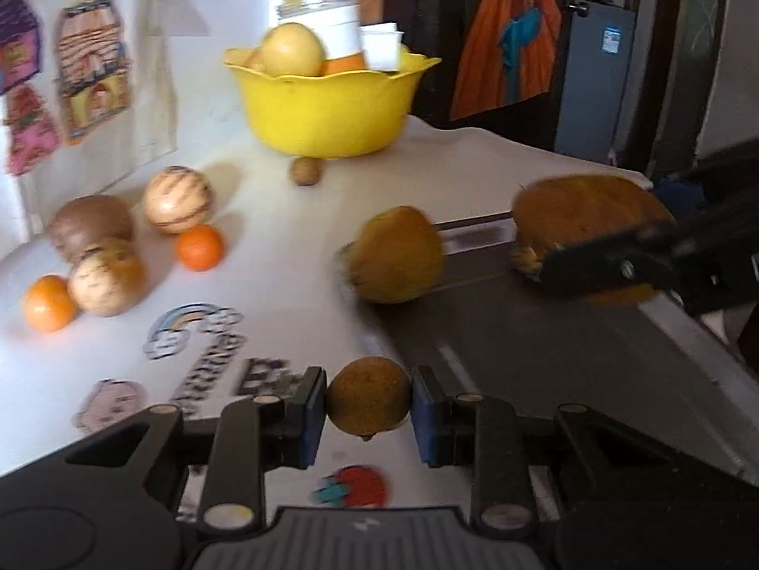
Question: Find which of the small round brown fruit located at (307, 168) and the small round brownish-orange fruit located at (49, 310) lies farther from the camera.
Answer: The small round brown fruit.

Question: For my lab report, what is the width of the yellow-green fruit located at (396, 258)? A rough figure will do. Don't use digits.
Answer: Fifty-seven millimetres.

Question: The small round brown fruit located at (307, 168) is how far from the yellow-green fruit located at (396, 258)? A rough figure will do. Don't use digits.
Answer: One hundred eighty-seven millimetres.

